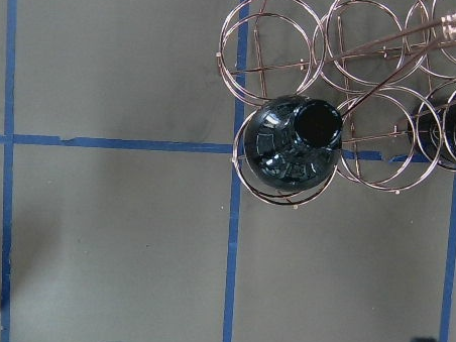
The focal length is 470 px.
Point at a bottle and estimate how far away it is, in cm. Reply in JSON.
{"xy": [293, 135], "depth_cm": 24.6}
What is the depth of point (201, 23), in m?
0.49
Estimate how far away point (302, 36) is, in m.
0.49
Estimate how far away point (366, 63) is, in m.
0.49
